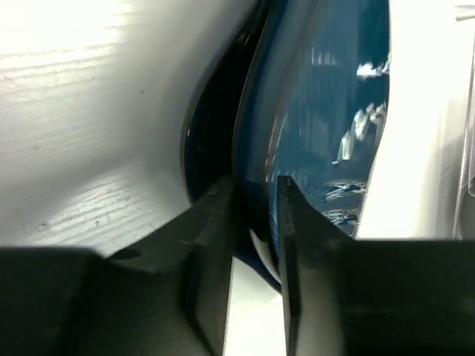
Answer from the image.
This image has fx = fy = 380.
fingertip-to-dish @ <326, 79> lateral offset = 0.029 meters right
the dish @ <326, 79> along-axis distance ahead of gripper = 0.035 meters
